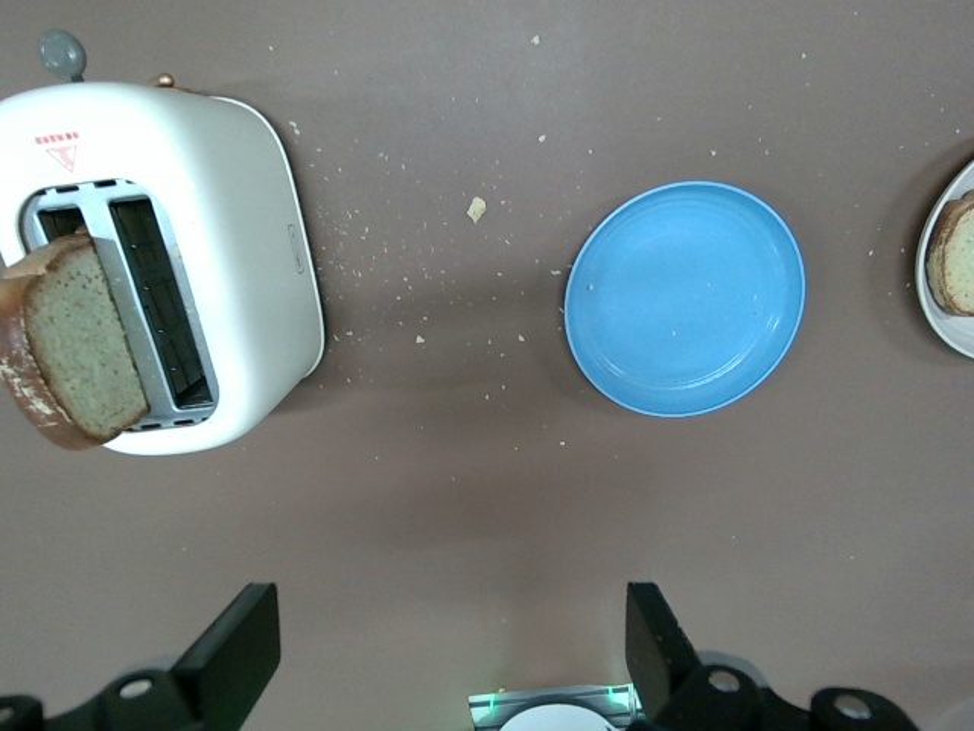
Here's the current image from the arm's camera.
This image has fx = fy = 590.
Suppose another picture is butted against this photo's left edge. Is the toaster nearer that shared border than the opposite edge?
yes
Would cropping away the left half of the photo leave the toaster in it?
no
